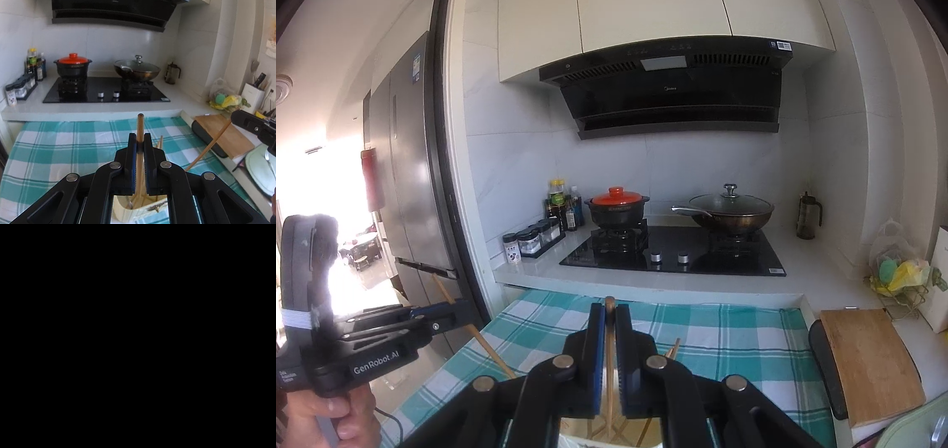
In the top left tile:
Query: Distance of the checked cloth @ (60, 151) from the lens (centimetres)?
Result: About 46.4 centimetres
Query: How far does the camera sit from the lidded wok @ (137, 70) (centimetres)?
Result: About 78.0 centimetres
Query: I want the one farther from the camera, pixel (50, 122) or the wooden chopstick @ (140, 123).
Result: Pixel (50, 122)
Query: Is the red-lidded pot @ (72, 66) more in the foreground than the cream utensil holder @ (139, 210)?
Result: No
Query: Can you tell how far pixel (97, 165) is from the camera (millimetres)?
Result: About 455 millimetres
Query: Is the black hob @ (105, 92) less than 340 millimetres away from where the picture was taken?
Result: No
